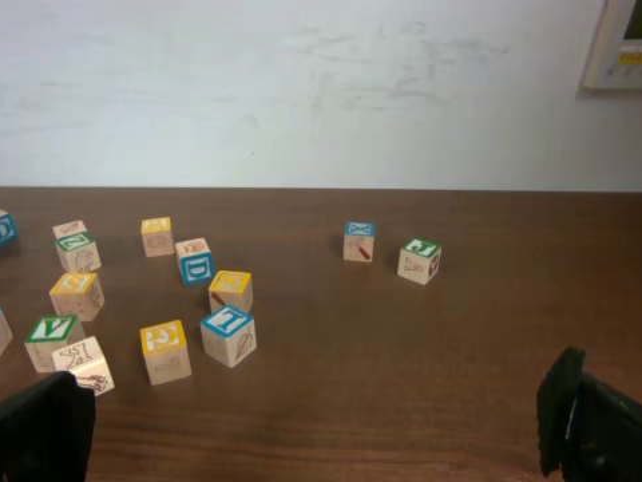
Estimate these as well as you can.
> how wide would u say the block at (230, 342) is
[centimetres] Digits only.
5
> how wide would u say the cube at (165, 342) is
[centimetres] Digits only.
3
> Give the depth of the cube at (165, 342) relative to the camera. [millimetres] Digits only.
313
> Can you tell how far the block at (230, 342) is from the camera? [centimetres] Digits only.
32
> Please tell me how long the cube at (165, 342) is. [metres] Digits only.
0.04
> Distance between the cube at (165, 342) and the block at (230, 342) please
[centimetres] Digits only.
5
